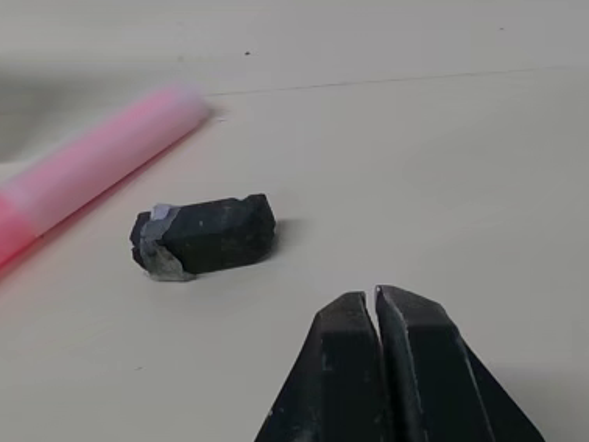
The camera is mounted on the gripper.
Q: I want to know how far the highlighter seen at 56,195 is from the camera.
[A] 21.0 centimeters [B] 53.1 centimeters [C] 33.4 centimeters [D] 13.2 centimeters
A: A
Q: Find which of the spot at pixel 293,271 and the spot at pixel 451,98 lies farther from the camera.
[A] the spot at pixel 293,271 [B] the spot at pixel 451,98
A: B
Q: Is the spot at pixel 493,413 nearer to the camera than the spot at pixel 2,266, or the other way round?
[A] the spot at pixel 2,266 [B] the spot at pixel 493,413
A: B
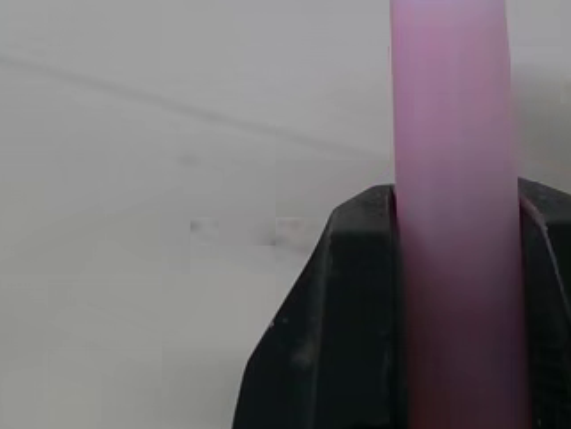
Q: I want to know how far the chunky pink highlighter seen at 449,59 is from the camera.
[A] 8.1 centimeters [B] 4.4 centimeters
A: A
